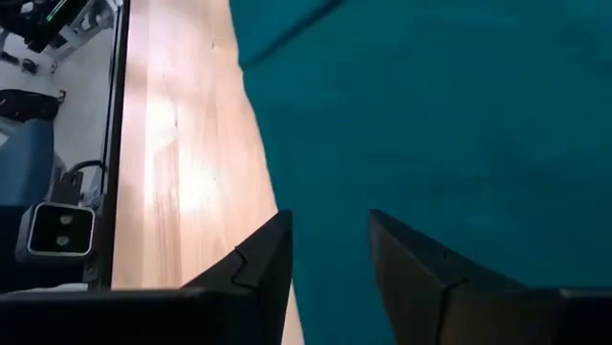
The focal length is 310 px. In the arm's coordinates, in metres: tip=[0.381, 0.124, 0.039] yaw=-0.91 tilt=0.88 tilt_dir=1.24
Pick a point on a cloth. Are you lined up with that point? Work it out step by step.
Cloth: at (430, 115)
Where the gripper would land if lowered straight down: (386, 241)
Offset right in the image ~ 0.028 m
Offset up in the image ~ 0.059 m
Image right, in the arm's axes = (cos(yaw), sin(yaw)) = (cos(-0.91), sin(-0.91)) = (0.614, -0.790)
Image up, in the arm's axes = (-sin(yaw), cos(yaw)) = (0.790, 0.614)
Move = offset right * image right + offset up * image up = 0.028 * (0.614, -0.790) + 0.059 * (0.790, 0.614) = (0.064, 0.014) m
Target = tip + move = (0.381, 0.124) + (0.064, 0.014) = (0.445, 0.138) m
Length of the move = sqrt(0.064**2 + 0.014**2) = 0.066 m
Lined up (within 0.02 m)? 0.066 >= 0.02, so no
